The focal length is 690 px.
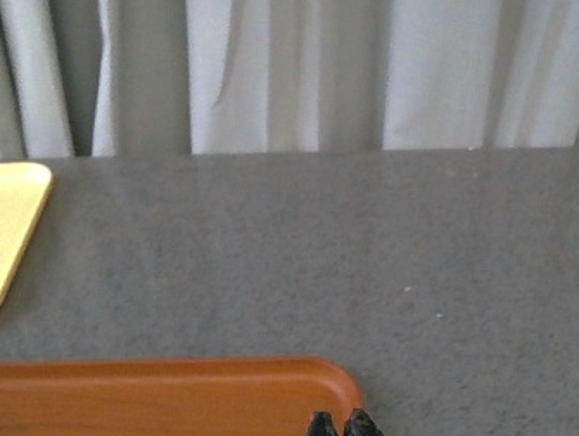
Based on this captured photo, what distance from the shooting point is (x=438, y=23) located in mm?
597

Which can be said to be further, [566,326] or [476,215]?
[476,215]

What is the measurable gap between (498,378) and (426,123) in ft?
0.992

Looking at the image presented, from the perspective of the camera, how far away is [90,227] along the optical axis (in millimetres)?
561

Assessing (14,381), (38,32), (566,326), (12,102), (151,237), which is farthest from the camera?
(12,102)

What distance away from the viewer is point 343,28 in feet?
2.045

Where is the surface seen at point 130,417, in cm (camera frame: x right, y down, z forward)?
(-9.1, 11.4, 38.6)

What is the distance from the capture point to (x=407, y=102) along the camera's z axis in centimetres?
64.2

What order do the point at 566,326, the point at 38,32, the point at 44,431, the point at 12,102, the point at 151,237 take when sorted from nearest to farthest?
the point at 44,431
the point at 566,326
the point at 151,237
the point at 38,32
the point at 12,102

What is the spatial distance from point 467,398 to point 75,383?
0.772 ft

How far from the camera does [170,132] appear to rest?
67.7 centimetres

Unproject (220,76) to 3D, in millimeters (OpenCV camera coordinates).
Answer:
(-61, -124, 621)

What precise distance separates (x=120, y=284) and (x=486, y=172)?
0.349 metres

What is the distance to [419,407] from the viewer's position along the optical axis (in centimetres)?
39.3

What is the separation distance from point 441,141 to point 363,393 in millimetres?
330

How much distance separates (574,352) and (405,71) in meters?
0.301

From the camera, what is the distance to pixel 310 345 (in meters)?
0.439

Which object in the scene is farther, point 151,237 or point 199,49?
point 199,49

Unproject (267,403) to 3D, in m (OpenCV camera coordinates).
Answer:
(-0.013, 0.108, 0.394)

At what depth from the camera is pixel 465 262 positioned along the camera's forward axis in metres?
0.519

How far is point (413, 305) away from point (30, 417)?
0.842ft

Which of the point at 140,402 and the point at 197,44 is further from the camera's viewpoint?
the point at 197,44

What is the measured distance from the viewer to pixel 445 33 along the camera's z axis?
0.601 meters
